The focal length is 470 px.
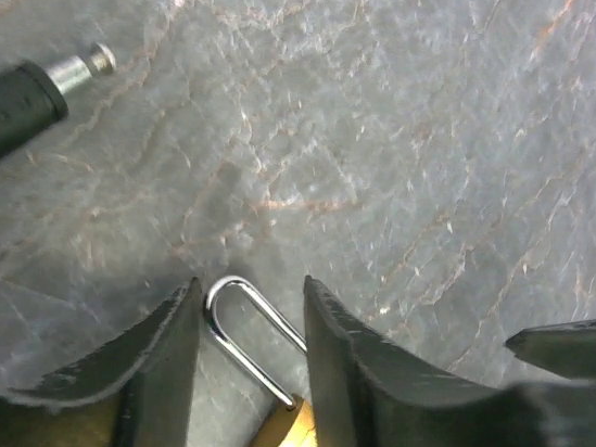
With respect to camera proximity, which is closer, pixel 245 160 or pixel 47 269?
pixel 47 269

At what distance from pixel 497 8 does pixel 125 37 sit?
8.42 inches

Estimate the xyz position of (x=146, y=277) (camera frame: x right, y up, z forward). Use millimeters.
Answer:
(-47, -17, 141)

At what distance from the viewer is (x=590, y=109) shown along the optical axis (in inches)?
13.45

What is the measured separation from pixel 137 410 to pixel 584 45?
376 mm

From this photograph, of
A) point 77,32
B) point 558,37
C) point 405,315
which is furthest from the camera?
point 558,37

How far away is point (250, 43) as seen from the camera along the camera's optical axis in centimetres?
16.5

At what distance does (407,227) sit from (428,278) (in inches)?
1.13

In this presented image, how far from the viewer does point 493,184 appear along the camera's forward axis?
26.4 cm

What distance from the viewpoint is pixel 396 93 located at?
21.4 centimetres

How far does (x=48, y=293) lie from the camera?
0.123 meters

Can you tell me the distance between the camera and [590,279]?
344mm

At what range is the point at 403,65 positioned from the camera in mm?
217

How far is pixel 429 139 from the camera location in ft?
0.751

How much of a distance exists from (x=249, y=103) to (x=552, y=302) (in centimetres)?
24.6

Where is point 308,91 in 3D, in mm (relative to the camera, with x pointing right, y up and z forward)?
(4, 50, 182)

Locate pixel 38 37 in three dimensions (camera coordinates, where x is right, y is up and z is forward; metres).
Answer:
(-0.070, 0.050, 0.122)

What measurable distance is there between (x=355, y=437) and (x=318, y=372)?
0.126 ft

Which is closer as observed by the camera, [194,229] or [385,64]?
[194,229]

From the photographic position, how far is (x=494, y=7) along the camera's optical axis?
0.265 metres

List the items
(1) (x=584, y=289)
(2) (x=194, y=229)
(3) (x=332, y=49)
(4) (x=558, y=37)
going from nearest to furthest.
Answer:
(2) (x=194, y=229)
(3) (x=332, y=49)
(4) (x=558, y=37)
(1) (x=584, y=289)

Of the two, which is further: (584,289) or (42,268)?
(584,289)

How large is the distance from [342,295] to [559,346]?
9.2 centimetres
